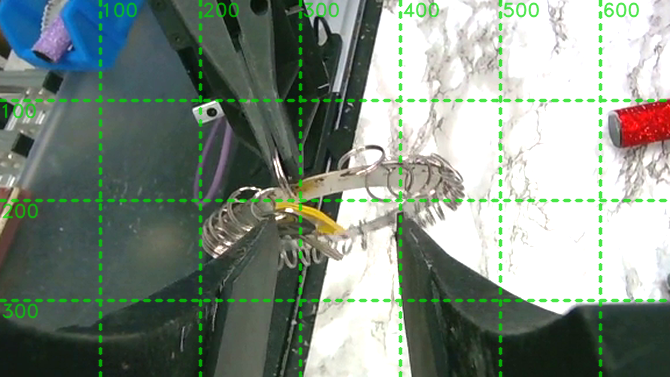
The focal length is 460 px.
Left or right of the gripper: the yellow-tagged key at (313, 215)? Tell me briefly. Hmm, left.
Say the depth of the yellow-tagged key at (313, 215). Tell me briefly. Looks like 196 millimetres.
